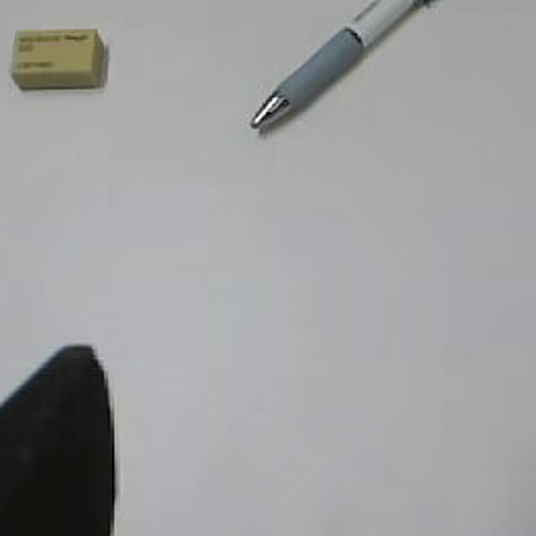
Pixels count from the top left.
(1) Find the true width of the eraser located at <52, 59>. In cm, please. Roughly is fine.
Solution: 2 cm
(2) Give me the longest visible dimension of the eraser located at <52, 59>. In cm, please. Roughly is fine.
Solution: 3 cm
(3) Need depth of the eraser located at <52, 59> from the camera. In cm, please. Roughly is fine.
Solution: 39 cm
